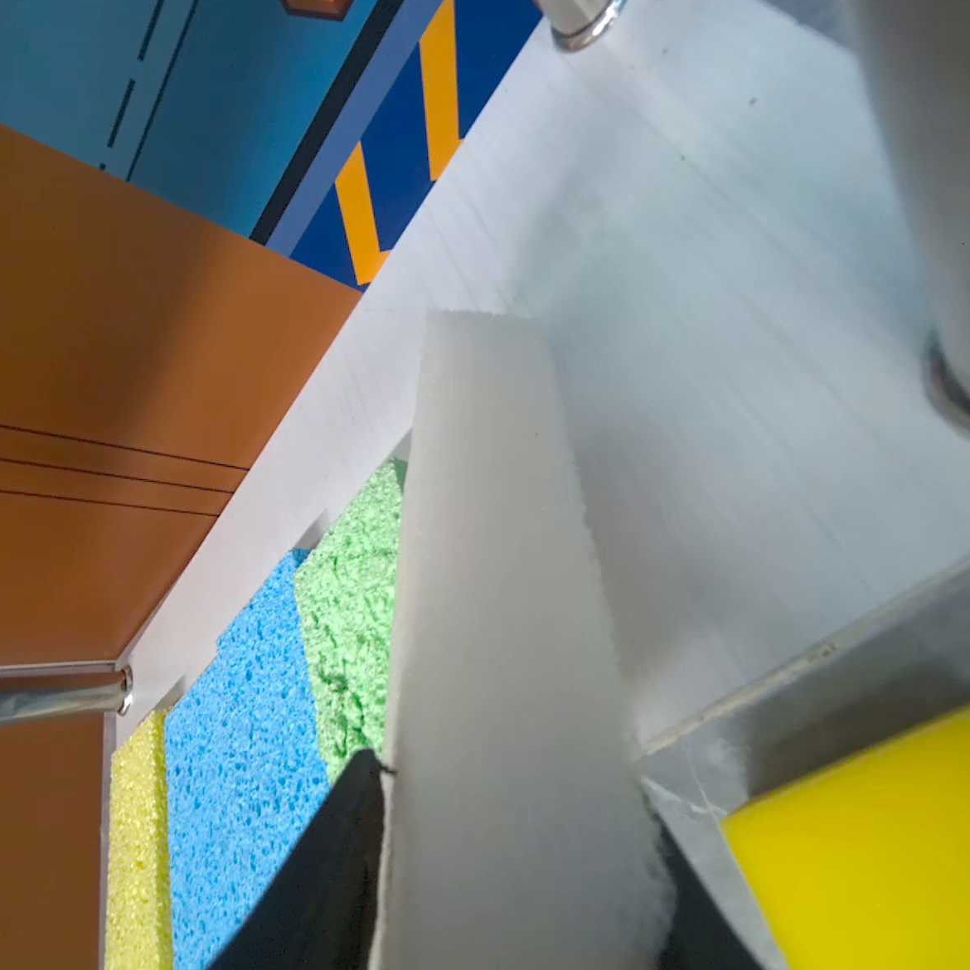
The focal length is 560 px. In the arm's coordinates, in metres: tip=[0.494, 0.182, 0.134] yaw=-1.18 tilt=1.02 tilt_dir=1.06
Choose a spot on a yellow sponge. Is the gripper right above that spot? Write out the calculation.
Yellow sponge: at (929, 854)
Spot straight below the gripper: (639, 731)
Gap right in the picture ≈ 0.046 m
Gap up in the picture ≈ -0.021 m
Picture right, in the arm's axes = (cos(yaw), sin(yaw)) = (cos(-1.18), sin(-1.18)) = (0.381, -0.925)
Picture up, in the arm's axes = (-sin(yaw), cos(yaw)) = (0.925, 0.381)
Move = gap right × picture right + gap up × picture up = 0.046 × (0.381, -0.925) + (-0.021) × (0.925, 0.381) = (-0.002, -0.051) m
Goal = tip + move = (0.494, 0.182) + (-0.002, -0.051) = (0.492, 0.131) m
Length of the move = √((-0.002)² + (-0.051)²) = 0.051 m
Lined up (within 0.02 m)? 0.051 ≥ 0.02, so no
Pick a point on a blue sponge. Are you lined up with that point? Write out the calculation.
Blue sponge: at (244, 768)
Spot straight below the gripper: (639, 731)
Gap right in the picture ≈ -0.169 m
Gap up in the picture ≈ -0.030 m
Picture right, in the arm's axes = (cos(yaw), sin(yaw)) = (cos(-1.18), sin(-1.18)) = (0.381, -0.925)
Picture up, in the arm's axes = (-sin(yaw), cos(yaw)) = (0.925, 0.381)
Move = gap right × picture right + gap up × picture up = -0.169 × (0.381, -0.925) + (-0.030) × (0.925, 0.381) = (-0.092, 0.145) m
Goal = tip + move = (0.494, 0.182) + (-0.092, 0.145) = (0.402, 0.327) m
Length of the move = √((-0.092)² + 0.145²) = 0.172 m
Lined up (within 0.02 m)? 0.172 ≥ 0.02, so no
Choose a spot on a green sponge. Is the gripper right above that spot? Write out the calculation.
Green sponge: at (344, 581)
Spot straight below the gripper: (639, 731)
Gap right in the picture ≈ -0.096 m
Gap up in the picture ≈ 0.036 m
Picture right, in the arm's axes = (cos(yaw), sin(yaw)) = (cos(-1.18), sin(-1.18)) = (0.381, -0.925)
Picture up, in the arm's axes = (-sin(yaw), cos(yaw)) = (0.925, 0.381)
Move = gap right × picture right + gap up × picture up = -0.096 × (0.381, -0.925) + 0.036 × (0.925, 0.381) = (-0.003, 0.103) m
Goal = tip + move = (0.494, 0.182) + (-0.003, 0.103) = (0.491, 0.285) m
Length of the move = √((-0.003)² + 0.103²) = 0.103 m
Lined up (within 0.02 m)? 0.103 ≥ 0.02, so no
